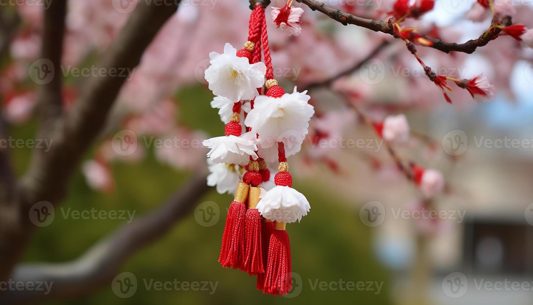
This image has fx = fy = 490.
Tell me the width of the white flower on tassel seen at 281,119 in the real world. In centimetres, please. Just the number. 3.7
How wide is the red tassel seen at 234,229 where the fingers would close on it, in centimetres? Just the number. 1.1
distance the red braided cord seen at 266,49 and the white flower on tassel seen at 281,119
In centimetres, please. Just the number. 4.8
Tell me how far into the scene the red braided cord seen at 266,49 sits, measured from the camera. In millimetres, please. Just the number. 287
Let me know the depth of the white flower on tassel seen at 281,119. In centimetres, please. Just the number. 26.6
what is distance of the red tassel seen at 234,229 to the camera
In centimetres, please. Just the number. 28.6
